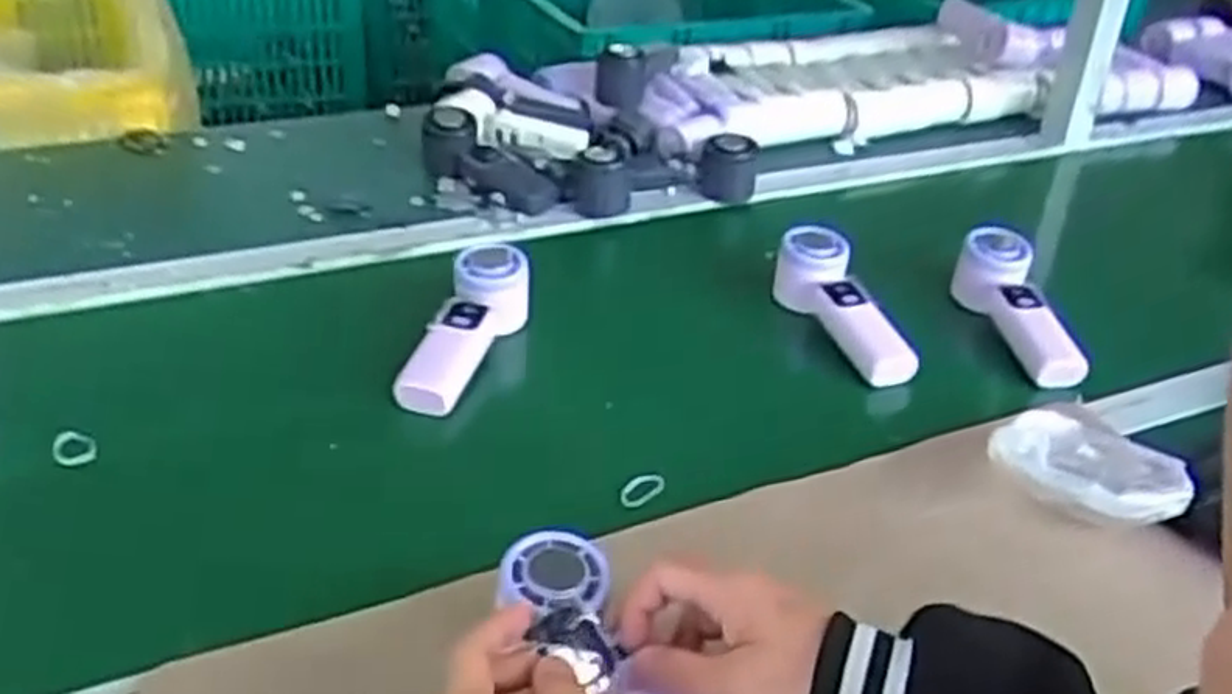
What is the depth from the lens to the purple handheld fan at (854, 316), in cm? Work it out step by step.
Opposite edges: (788, 229), (885, 388)
Actual span across the view ≈ 15.3 cm
Span in pixels = sqrt((885 - 788)^2 + (388 - 229)^2) = 186 px
Focal length ≈ 1100 px
Depth = focal length * actual span / span in pixels = 1100 * 15.3 / 186 = 90.5 cm
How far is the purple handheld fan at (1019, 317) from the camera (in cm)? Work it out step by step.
Opposite edges: (973, 228), (1052, 390)
Actual span across the view ≈ 15.0 cm
Span in pixels = sqrt((1052 - 973)^2 + (390 - 228)^2) = 180 px
Depth = focal length * actual span / span in pixels = 1100 * 15.0 / 180 = 91.7 cm
